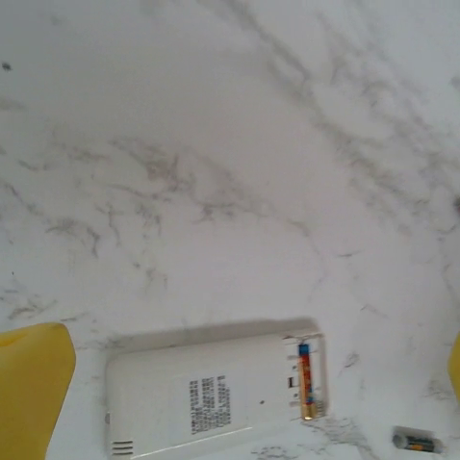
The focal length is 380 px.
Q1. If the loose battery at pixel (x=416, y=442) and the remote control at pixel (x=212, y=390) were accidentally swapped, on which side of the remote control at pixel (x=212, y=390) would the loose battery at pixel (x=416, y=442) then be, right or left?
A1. Left

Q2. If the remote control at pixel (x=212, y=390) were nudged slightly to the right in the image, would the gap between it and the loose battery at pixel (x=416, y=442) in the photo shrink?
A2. Yes

